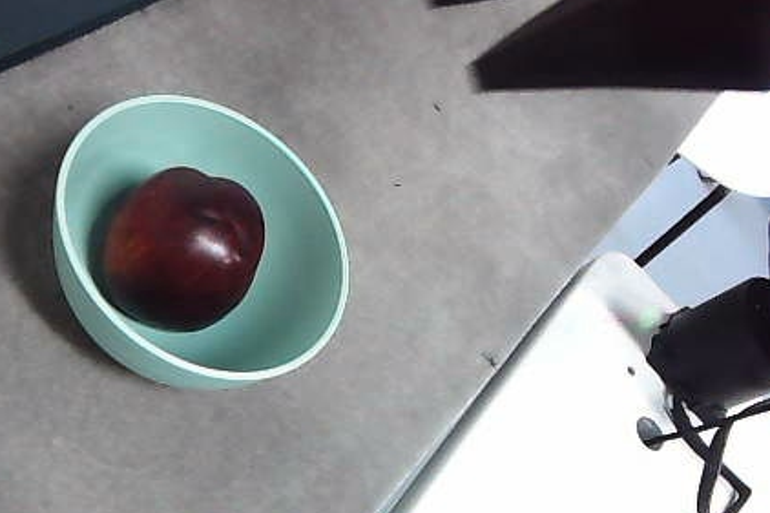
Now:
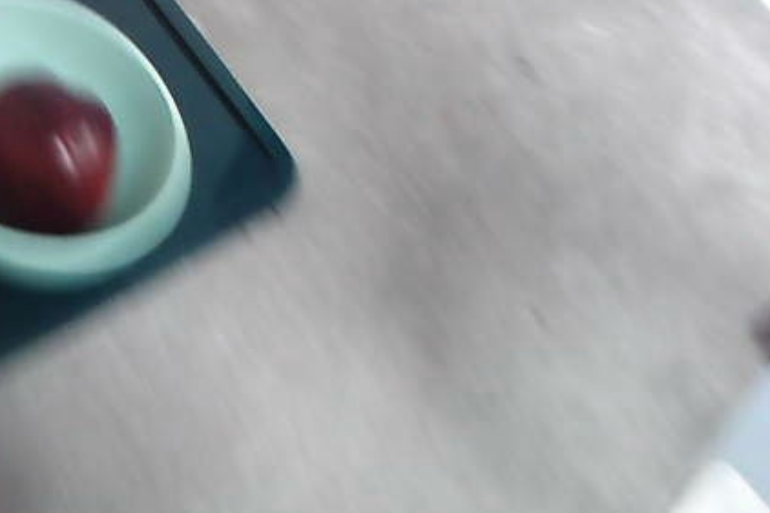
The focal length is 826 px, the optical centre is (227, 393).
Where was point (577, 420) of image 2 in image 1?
[478, 202]
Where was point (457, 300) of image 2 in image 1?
[358, 86]
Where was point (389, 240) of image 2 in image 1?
[289, 25]
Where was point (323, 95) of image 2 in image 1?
out of view
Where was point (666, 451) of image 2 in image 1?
[562, 234]
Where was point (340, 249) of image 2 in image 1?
[240, 30]
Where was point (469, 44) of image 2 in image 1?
out of view
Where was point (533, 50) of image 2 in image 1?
out of view
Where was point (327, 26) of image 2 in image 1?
out of view
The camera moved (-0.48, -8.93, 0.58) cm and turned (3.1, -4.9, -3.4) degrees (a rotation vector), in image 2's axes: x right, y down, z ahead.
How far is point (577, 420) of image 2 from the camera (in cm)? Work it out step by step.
Same point in image 1: (478, 202)
Lens distortion: small
Without the rotation = (478, 202) rotated by (-3.1, 4.9, 3.4) degrees = (564, 261)
Disparity in y = 261 - 420 = -159 px
Pixels from centre = 261 - 393 = -132 px
Depth = (focal length × move down - pixels from centre × move ahead) / disparity = (826 × (-8.93) - (-132) × 0.58) / (-159) = (-7376.18 - (-76.56)) / (-159) = -7299.62 / (-159) = 45.9 cm
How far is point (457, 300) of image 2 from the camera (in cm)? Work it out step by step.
Same point in image 1: (358, 86)
Lens distortion: small
Without the rotation = (358, 86) rotated by (-3.1, 4.9, 3.4) degrees = (445, 141)
Disparity in y = 141 - 300 = -159 px
Pixels from centre = 141 - 393 = -252 px
Depth = (focal length × move down - pixels from centre × move ahead) / disparity = (826 × (-8.93) - (-252) × 0.58) / (-159) = (-7376.18 - (-146.16)) / (-159) = -7230.02 / (-159) = 45.5 cm
